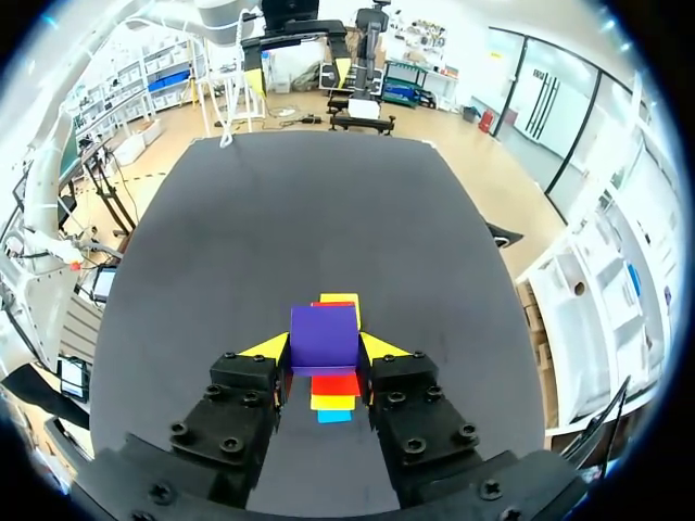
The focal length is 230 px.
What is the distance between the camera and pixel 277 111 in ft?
8.038

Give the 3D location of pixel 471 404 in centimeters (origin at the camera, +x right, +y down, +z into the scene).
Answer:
(16.6, 18.1, 19.4)

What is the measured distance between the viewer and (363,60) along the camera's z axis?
5.053 feet

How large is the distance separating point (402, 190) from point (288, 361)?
1.253 ft

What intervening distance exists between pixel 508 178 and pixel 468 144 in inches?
27.42

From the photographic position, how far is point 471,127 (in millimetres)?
2850

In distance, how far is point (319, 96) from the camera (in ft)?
9.420

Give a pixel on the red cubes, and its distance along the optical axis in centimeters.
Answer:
(338,384), 13.4 centimeters

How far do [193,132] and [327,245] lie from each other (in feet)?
9.771

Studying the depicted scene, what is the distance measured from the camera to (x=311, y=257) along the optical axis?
0.305 m

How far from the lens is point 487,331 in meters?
0.250

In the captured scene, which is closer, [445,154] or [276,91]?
[445,154]

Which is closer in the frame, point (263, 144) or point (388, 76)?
point (263, 144)

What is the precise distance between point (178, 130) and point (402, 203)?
3.356 m

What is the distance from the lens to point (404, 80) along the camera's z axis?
106.18 inches

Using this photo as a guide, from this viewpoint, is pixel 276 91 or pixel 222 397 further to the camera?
pixel 276 91

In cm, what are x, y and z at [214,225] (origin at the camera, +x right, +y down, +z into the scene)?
(-18.8, -4.5, 32.8)

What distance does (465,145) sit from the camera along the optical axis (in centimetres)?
229.8

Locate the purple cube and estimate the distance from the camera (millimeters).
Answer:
(324, 335), 110 millimeters
